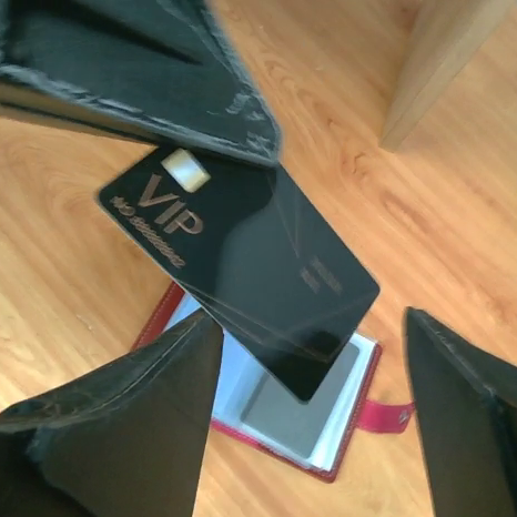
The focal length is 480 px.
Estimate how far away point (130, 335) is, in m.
0.31
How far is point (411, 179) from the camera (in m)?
0.42
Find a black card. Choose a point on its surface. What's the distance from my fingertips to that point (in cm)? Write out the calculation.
Where the fingertips would meet: at (296, 321), depth: about 14.9 cm
Black card: at (240, 239), depth: about 14.4 cm
Forward = object depth - fingertip depth = 14.4 - 14.9 = -0.5 cm
Right of the fingertips: about -1.7 cm
Down from the fingertips: about -2.5 cm
Total distance = sqrt(forward^2 + right^2 + down^2) = sqrt((-0.5)^2 + (-1.7)^2 + (-2.5)^2) = 3.1 cm
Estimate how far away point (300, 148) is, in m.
0.40
